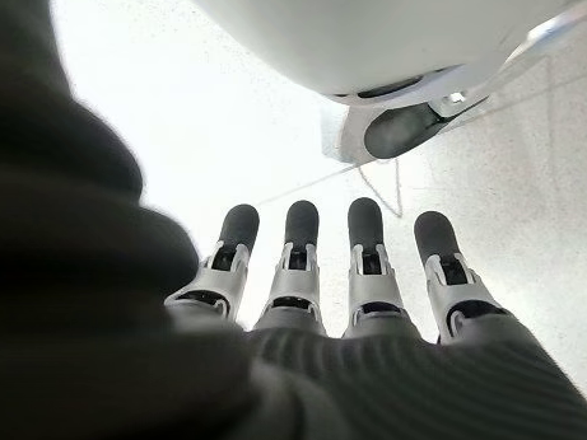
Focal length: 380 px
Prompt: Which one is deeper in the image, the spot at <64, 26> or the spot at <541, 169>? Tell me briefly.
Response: The spot at <64, 26>, by depth.

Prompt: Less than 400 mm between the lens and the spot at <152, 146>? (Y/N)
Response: N.

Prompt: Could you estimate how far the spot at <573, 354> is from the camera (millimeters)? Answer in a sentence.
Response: I'd say 514 mm.

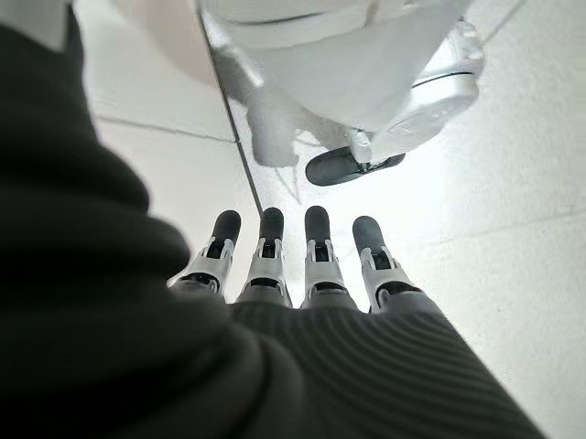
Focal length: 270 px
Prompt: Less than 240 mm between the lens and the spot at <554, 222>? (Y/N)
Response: N.

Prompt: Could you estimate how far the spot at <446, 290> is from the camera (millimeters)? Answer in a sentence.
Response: I'd say 513 mm.

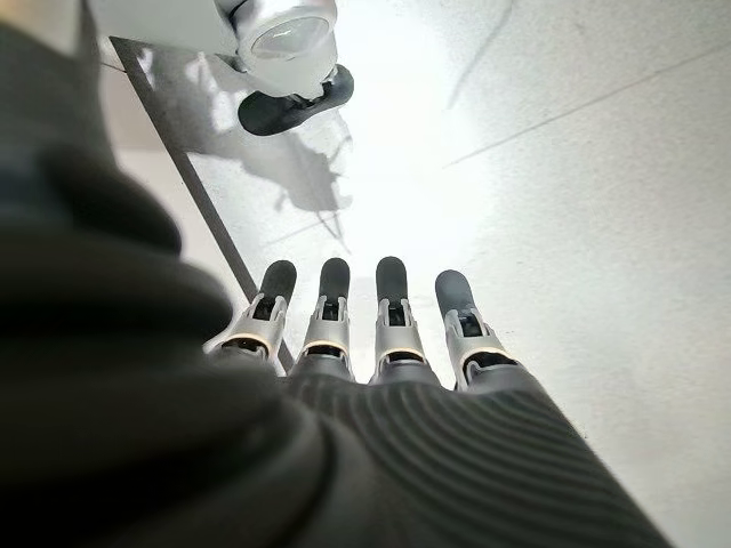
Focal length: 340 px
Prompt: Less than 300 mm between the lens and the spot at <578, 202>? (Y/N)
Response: N.

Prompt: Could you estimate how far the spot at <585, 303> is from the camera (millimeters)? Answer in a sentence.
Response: I'd say 547 mm.

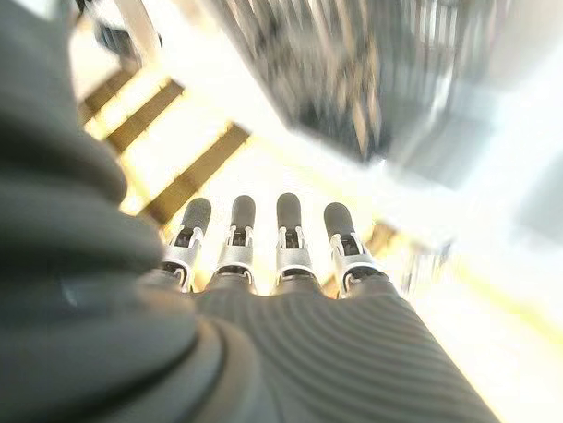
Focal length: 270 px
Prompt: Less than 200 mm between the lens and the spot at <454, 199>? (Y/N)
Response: N.

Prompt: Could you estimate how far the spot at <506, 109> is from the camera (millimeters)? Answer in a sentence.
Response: I'd say 457 mm.

